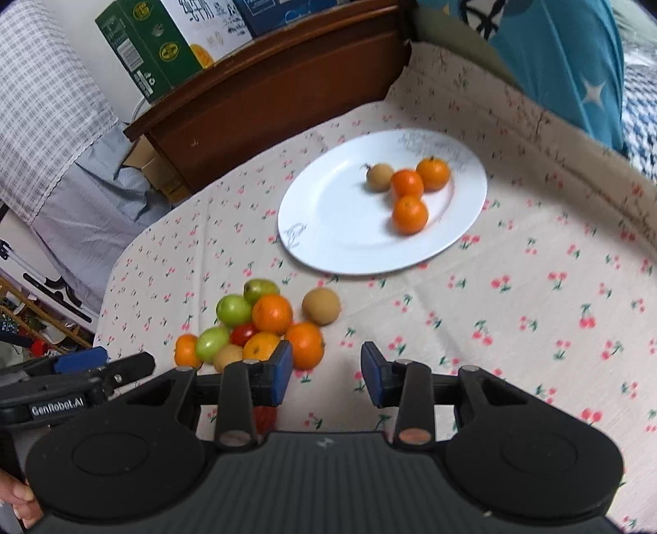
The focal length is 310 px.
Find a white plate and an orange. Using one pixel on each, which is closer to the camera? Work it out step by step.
White plate: pixel (334, 225), depth ~ 28.2 cm
Orange: pixel (306, 340), depth ~ 19.5 cm
Comparison: 19.5 < 28.2
Answer: orange
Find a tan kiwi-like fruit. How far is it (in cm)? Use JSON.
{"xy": [380, 175], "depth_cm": 27.2}
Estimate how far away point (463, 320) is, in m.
0.184
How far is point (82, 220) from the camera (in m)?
0.538
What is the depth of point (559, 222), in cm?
18.8
